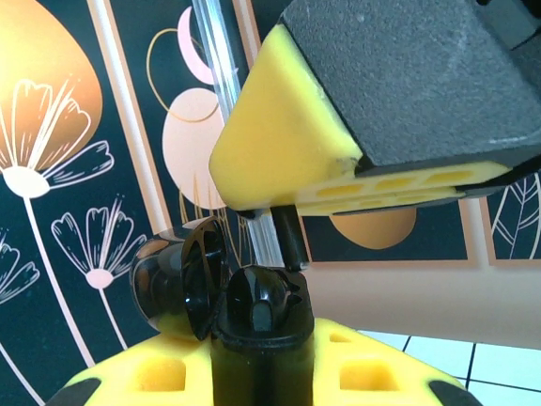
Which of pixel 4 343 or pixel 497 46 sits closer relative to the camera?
pixel 497 46

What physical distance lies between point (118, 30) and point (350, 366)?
2.288 feet

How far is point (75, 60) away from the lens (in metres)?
0.55

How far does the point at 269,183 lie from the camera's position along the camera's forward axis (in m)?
0.08

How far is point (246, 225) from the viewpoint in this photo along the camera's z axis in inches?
33.22

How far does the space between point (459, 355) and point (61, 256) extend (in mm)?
609

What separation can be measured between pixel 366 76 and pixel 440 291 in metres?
0.70

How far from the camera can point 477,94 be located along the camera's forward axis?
65 mm

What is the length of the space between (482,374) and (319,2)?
60.7 centimetres

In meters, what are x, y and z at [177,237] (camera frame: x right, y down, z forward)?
(-0.020, 0.007, 0.081)

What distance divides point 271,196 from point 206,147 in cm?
70.5

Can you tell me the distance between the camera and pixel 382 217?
0.71 m

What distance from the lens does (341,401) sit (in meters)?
0.06

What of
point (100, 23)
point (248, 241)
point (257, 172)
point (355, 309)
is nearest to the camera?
point (257, 172)

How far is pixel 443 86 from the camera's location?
0.07 meters

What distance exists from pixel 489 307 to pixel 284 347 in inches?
27.81

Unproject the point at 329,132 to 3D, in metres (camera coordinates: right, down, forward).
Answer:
(0.011, -0.013, 0.069)

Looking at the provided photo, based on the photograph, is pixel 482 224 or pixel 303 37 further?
pixel 482 224

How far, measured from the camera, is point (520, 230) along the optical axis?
59.2 cm

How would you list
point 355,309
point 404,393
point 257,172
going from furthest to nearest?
point 355,309
point 257,172
point 404,393

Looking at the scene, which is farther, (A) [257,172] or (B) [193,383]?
(A) [257,172]

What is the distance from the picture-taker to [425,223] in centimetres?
67.1

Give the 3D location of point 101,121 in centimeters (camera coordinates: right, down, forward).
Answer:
(-26.8, -12.9, 58.0)
